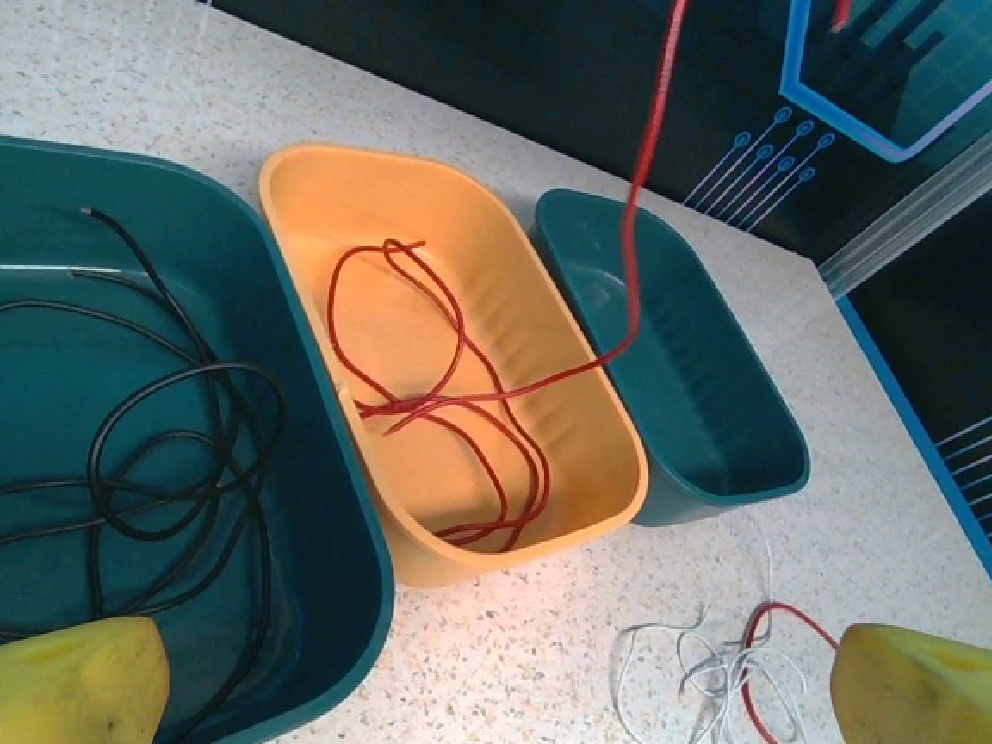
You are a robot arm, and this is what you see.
Q: hey, in this photo is the orange bin @ (333,198) on the left or right side of the dark teal tray @ (706,409)?
A: Left.
Q: Picture-wise, is the dark teal tray @ (706,409) up or down from the orange bin @ (333,198)?
A: Down.
Q: Advancing 200 mm: do the gripper fingertips pass the orange bin @ (333,198)?
A: Nope.
